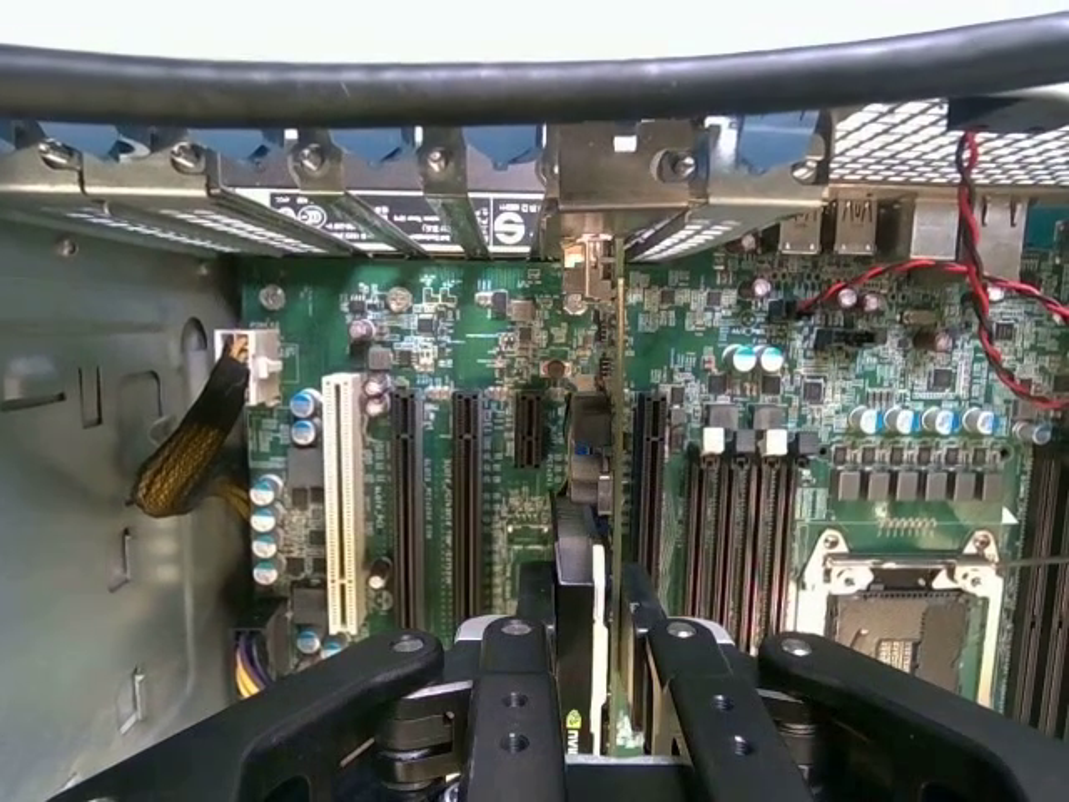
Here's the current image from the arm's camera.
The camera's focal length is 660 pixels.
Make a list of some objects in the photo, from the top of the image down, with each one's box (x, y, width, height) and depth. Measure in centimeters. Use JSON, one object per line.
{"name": "black power cable", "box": [0, 13, 1069, 114], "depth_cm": 6.7}
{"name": "green computer motherboard", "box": [241, 252, 828, 455], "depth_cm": 22.9}
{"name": "black power cable", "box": [130, 338, 119, 180], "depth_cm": 15.4}

